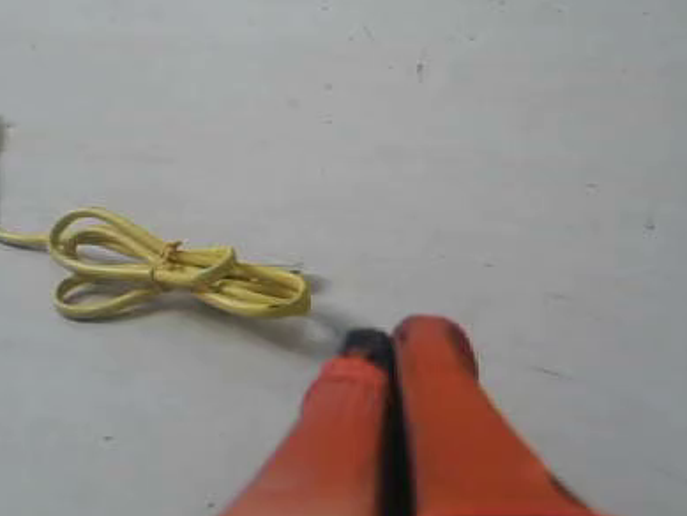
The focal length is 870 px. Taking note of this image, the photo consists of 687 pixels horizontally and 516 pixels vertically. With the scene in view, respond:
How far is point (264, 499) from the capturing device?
0.081m

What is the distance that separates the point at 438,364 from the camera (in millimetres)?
104

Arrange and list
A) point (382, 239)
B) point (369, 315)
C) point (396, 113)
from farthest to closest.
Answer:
1. point (396, 113)
2. point (382, 239)
3. point (369, 315)

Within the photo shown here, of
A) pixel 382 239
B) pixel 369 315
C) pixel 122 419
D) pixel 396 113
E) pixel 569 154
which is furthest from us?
pixel 396 113

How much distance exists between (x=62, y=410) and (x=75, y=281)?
6.9cm

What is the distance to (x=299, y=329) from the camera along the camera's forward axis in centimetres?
36.3

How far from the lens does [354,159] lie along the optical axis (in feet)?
1.476

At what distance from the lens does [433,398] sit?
96mm

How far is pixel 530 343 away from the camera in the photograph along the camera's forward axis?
0.348 m

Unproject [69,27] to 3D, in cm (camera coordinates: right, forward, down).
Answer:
(-18.4, 58.4, -15.5)

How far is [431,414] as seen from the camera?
3.66 inches

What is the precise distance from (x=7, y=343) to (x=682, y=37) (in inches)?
16.37

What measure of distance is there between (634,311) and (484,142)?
0.135 meters

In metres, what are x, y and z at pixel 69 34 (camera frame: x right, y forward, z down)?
(-0.182, 0.577, -0.149)

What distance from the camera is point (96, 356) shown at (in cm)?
36.0

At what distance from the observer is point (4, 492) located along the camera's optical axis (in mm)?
316

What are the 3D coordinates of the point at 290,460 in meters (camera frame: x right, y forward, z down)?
(-0.005, 0.087, 0.019)

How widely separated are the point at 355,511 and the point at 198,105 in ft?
1.460

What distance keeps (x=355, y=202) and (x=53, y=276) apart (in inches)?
5.53

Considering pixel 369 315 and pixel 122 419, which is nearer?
pixel 122 419

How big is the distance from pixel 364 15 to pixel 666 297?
30.5 cm

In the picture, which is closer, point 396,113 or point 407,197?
point 407,197

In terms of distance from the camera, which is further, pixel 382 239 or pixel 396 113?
pixel 396 113
